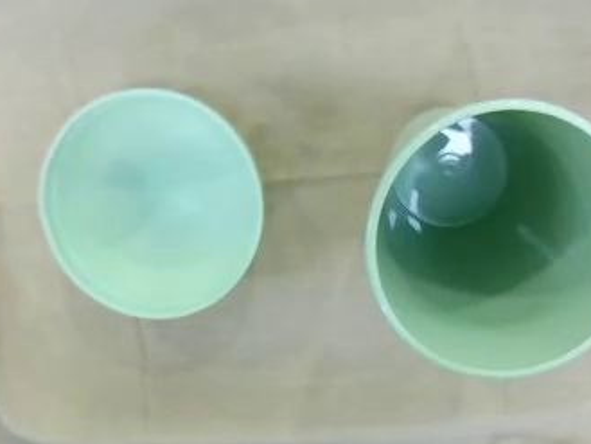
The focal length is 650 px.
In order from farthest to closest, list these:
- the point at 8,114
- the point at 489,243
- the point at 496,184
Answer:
the point at 8,114, the point at 496,184, the point at 489,243

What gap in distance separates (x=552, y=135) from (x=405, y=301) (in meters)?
0.079

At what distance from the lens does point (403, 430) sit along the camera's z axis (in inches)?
14.32

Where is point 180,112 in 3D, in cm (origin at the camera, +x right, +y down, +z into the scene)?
(-5.8, -5.5, 32.2)

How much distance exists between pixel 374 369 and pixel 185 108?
0.178 m

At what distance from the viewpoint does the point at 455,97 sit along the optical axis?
33.0 centimetres

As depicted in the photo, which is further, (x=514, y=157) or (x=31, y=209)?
(x=31, y=209)

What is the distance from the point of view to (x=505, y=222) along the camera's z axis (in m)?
0.302

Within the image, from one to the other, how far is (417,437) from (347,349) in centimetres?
7.8

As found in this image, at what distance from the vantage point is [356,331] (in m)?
0.364

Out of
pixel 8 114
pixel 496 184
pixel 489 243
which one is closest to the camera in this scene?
pixel 489 243

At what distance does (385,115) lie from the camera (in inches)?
13.28

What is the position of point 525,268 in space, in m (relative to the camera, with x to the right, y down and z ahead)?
(0.093, 0.018, 0.253)

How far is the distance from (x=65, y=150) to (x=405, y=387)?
22.6 cm

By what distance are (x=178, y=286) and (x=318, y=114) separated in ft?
0.388

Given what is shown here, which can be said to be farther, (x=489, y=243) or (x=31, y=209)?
(x=31, y=209)

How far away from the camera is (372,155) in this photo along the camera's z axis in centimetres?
34.3

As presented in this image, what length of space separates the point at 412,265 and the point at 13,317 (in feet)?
0.838

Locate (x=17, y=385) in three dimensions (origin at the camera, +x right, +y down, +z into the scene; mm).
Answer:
(-180, 102, 385)

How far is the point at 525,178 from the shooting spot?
0.968 ft

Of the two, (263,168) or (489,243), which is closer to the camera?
(489,243)

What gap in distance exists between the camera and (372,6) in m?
0.323

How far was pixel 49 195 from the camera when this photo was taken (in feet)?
1.046
